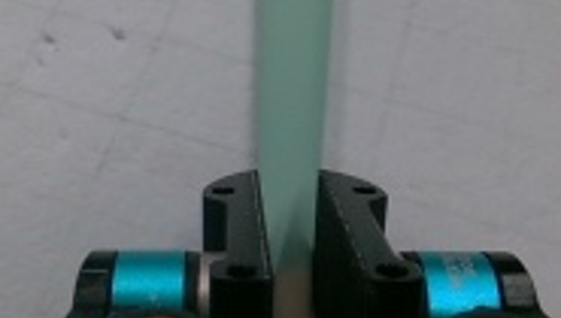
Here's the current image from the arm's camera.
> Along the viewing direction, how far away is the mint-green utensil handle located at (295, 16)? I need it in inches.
approximately 5.3 inches
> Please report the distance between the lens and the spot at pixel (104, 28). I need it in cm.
approximately 13.6 centimetres
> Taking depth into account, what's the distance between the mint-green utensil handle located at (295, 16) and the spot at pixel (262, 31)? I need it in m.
approximately 0.007 metres
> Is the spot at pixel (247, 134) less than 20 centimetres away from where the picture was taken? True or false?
true
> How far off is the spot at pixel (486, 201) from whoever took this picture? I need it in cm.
approximately 12.3 centimetres
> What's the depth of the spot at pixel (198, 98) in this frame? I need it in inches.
approximately 5.1 inches
